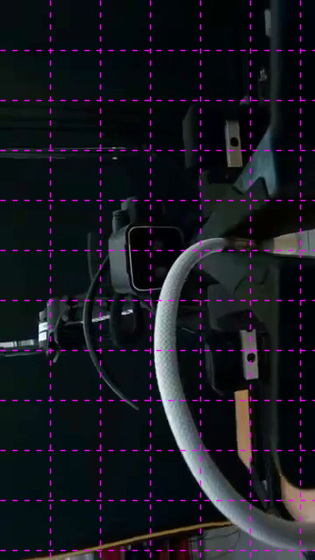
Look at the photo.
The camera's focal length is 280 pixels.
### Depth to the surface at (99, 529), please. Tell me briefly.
That's 1.054 m.

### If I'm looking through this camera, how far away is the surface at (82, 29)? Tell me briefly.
Approximately 0.771 m.

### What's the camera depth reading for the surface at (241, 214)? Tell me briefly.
That's 0.070 m.

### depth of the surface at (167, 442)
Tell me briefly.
It's roughly 1.082 m from the lens.

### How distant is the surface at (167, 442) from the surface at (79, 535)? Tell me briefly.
Close to 0.462 m.

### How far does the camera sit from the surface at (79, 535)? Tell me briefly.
Looks like 1.038 m.

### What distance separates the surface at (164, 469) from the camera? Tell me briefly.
Looks like 1.089 m.

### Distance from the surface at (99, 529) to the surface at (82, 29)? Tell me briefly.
The distance is about 1.654 m.

